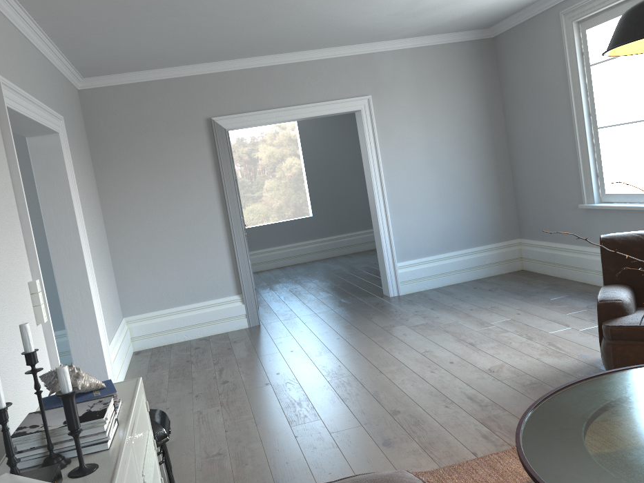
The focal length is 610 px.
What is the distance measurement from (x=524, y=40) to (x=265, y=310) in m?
4.06

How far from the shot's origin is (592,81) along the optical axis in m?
5.45

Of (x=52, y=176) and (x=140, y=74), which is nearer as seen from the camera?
(x=52, y=176)

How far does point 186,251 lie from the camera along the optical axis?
627cm

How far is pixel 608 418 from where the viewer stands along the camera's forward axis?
81.7 inches

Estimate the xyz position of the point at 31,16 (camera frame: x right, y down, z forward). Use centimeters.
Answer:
(-184, -143, 385)

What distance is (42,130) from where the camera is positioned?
167 inches

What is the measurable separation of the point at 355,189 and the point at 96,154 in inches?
218

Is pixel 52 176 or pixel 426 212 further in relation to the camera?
pixel 426 212

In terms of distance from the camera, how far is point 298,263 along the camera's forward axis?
10579 mm

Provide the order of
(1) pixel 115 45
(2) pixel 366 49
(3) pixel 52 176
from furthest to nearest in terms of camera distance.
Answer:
1. (2) pixel 366 49
2. (1) pixel 115 45
3. (3) pixel 52 176

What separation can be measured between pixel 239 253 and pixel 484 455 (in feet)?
12.7

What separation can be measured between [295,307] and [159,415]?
4209 millimetres

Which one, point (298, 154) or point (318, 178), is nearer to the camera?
point (318, 178)

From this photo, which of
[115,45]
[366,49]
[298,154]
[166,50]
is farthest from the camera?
[298,154]

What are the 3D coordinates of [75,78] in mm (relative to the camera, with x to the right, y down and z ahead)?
(-2288, -1516, 5645)

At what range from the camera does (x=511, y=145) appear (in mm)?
6886

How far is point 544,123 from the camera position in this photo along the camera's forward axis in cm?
621

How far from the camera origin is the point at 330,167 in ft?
35.0

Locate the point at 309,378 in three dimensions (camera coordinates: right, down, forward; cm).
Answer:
(-9, 100, 449)

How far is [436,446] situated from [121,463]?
187 cm

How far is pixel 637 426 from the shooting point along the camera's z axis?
1988 millimetres

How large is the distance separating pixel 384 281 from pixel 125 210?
9.41ft
